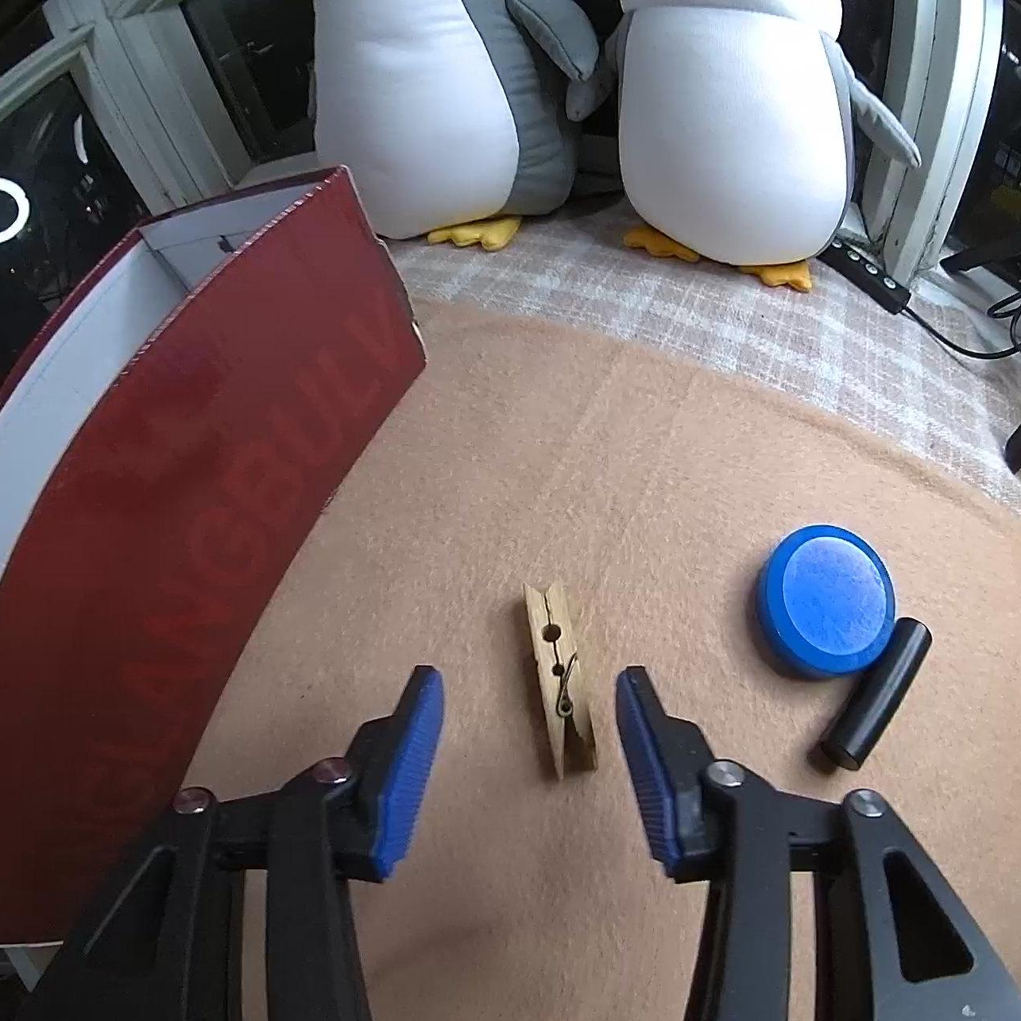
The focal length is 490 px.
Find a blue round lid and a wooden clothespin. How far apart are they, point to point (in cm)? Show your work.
Blue round lid: at (827, 597), depth ≈ 13.1 cm
Wooden clothespin: at (566, 715), depth ≈ 13.1 cm
Difference across the image ≈ 8.8 cm
Depth difference = 13.1 - 13.1 = 0.0 cm
Distance = √(difference across the image² + depth difference²) = √(8.8² + 0.0²) = 8.8 cm
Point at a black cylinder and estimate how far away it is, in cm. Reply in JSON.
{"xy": [853, 733], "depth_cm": 11.4}
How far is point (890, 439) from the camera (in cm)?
16.5
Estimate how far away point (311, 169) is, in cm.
35.5
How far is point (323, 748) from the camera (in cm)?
14.6
